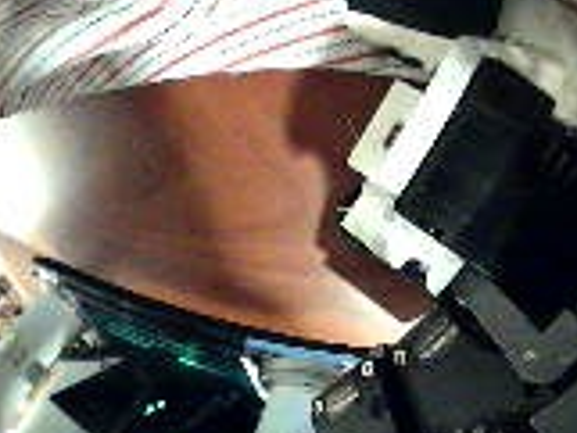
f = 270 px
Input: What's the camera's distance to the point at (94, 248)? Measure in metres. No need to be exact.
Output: 0.14 metres.
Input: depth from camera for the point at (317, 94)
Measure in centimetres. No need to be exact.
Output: 6 centimetres.
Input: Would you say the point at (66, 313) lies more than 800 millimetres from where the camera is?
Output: No.
